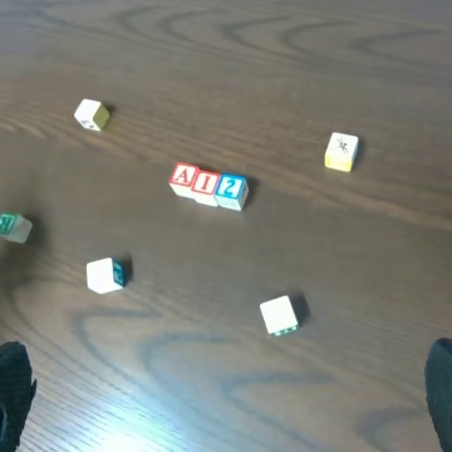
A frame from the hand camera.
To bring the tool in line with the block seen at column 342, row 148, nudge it right.
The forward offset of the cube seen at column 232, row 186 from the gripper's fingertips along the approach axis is 374 mm.
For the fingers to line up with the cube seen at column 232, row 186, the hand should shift 10 mm right.
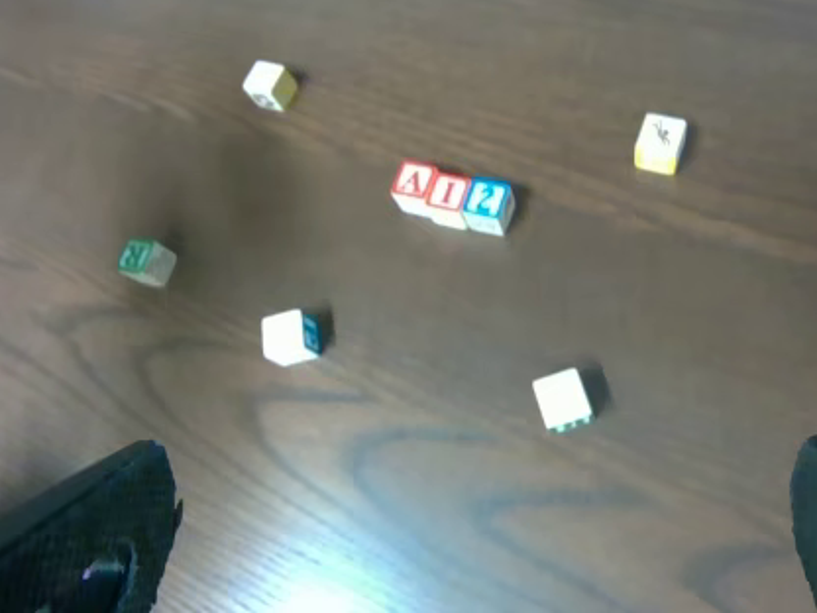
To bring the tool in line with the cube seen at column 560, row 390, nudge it right.
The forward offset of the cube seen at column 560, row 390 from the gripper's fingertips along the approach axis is 262 mm.
